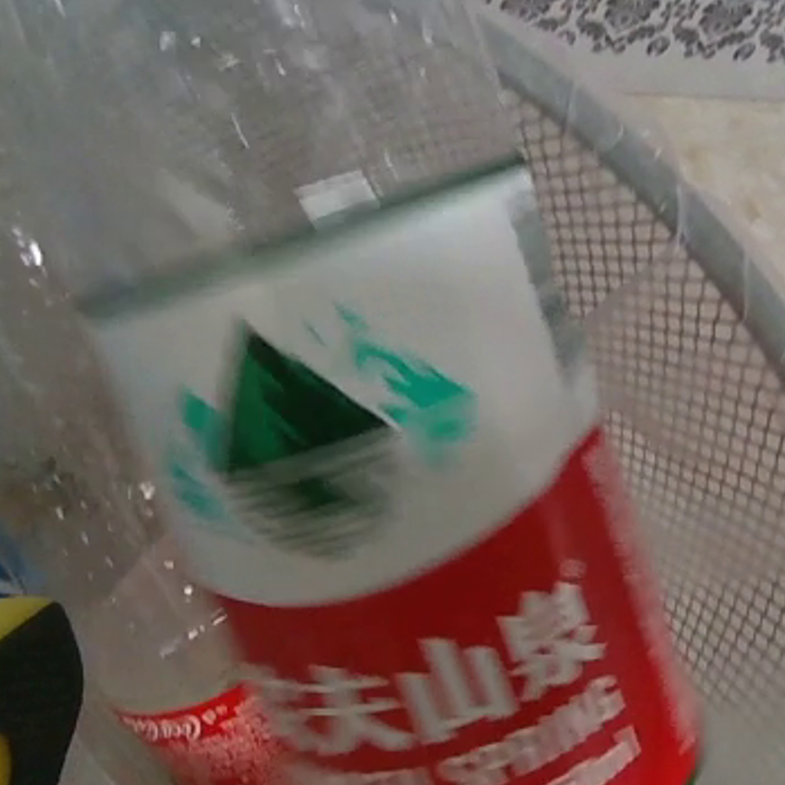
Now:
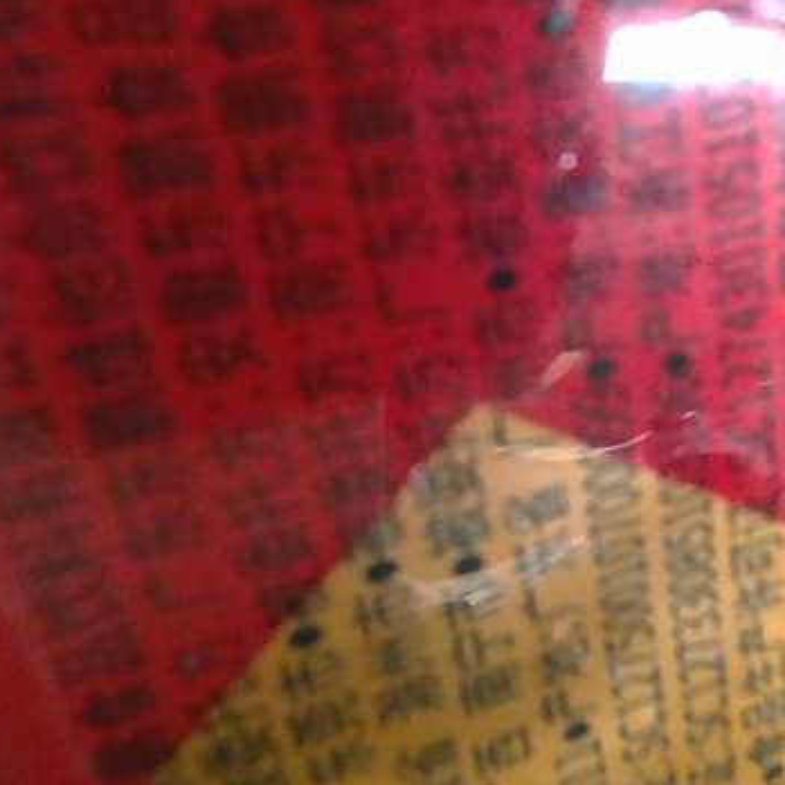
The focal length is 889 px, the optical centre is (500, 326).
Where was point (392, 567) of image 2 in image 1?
out of view
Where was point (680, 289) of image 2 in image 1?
out of view
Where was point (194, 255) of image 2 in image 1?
out of view
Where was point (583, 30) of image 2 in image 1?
out of view
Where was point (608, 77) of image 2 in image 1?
out of view
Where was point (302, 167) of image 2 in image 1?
out of view
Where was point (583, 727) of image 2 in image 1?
out of view
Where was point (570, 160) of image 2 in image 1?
out of view
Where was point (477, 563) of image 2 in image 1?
out of view
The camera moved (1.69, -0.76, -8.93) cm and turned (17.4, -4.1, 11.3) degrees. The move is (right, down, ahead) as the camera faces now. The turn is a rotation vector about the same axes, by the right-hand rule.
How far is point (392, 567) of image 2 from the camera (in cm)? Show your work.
Same point in image 1: out of view, so can't triangulate
Depth by eye: about 5.5 cm
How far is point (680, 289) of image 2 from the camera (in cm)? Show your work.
Same point in image 1: out of view, so can't triangulate
Depth by eye: about 5.7 cm
